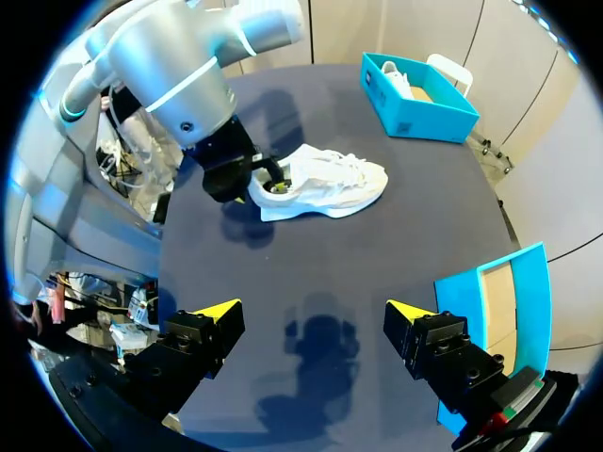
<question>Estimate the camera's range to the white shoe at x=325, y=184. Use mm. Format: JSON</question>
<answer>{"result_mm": 333}</answer>
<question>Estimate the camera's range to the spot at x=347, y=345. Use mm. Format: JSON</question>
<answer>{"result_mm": 326}</answer>
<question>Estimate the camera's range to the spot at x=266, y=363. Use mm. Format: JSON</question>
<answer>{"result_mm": 315}</answer>
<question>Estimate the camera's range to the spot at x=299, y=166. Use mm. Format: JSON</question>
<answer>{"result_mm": 343}</answer>
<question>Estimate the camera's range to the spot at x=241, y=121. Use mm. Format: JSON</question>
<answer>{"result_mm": 551}</answer>
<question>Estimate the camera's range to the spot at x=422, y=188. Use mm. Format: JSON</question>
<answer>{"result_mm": 436}</answer>
